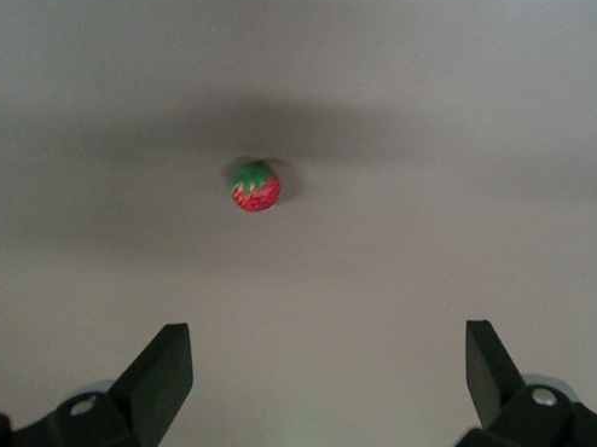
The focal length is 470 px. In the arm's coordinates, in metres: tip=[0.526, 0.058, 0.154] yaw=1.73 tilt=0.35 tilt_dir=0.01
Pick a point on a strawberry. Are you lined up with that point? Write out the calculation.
Strawberry: at (255, 181)
Spot straight below the gripper: (352, 144)
Gap right in the image ≈ -0.062 m
Gap up in the image ≈ -0.019 m
Image right, in the arm's axes = (cos(yaw), sin(yaw)) = (cos(1.73), sin(1.73)) = (-0.159, 0.987)
Image up, in the arm's axes = (-sin(yaw), cos(yaw)) = (-0.987, -0.159)
Move = gap right · image right + gap up · image up = -0.062 · (-0.159, 0.987) + (-0.019) · (-0.987, -0.159) = (0.029, -0.058) m
Goal = tip + move = (0.526, 0.058) + (0.029, -0.058) = (0.555, 0.000) m
Distance to move = √(0.029² + (-0.058)²) = 0.065 m
Lined up (within 0.02 m)? 0.065 ≥ 0.02, so no
